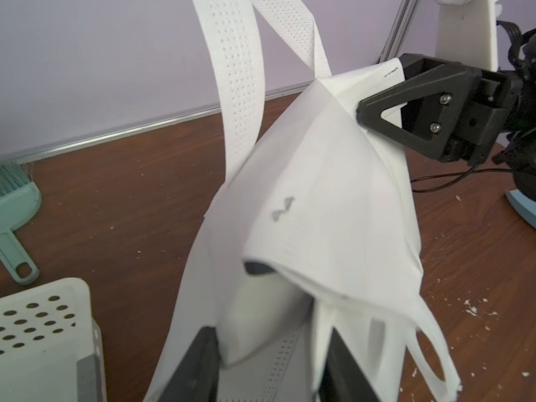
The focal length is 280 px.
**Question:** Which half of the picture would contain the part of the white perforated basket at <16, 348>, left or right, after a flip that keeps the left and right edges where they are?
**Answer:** left

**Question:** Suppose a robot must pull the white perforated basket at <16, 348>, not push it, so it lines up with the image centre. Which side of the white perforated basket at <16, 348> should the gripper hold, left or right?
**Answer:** right

